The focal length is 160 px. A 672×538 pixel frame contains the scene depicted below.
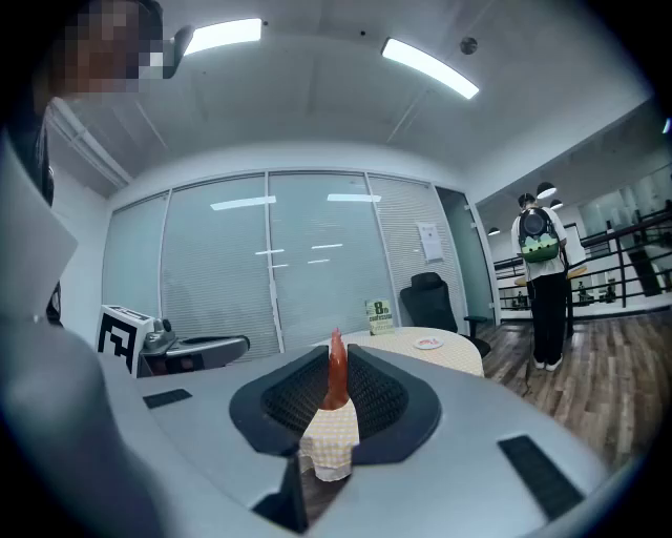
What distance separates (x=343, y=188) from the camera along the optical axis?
1.580 meters

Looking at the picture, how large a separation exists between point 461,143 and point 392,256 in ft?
8.785

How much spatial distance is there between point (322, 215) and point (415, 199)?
1253mm

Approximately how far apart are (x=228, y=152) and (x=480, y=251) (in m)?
3.794

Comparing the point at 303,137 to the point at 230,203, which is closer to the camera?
the point at 230,203

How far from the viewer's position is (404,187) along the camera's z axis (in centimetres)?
182.4

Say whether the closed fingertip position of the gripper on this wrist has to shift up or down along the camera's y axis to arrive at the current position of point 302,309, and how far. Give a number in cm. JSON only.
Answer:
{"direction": "down", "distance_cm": 28.4}

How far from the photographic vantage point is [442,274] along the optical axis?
168.9cm

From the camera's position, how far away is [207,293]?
1085 mm

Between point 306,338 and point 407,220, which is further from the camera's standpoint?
point 407,220

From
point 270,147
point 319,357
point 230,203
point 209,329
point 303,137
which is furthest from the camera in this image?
point 303,137

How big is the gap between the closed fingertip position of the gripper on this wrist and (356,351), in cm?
2.3

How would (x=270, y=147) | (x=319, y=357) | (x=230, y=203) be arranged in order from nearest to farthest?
(x=319, y=357) < (x=230, y=203) < (x=270, y=147)

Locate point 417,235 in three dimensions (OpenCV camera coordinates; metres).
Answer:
(0.924, -0.372, 1.696)

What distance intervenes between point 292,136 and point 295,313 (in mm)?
2006

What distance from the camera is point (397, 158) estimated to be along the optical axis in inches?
74.71

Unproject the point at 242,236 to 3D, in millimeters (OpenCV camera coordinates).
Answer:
(-818, -270, 1241)

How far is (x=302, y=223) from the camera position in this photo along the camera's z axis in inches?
55.00

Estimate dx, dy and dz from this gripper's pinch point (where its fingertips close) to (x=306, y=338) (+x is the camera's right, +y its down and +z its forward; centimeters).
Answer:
(-24.4, 52.1, 111.1)

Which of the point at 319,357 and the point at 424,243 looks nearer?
the point at 319,357

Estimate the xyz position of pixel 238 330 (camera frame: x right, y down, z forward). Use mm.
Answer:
(-778, 494, 1099)

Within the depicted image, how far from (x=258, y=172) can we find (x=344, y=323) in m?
1.661

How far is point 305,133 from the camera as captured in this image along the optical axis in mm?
1609

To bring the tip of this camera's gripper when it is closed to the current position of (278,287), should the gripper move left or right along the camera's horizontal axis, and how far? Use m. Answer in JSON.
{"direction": "left", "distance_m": 0.465}

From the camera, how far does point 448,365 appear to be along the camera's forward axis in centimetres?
46.0

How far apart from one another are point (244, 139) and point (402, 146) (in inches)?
86.79

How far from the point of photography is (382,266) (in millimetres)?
1511
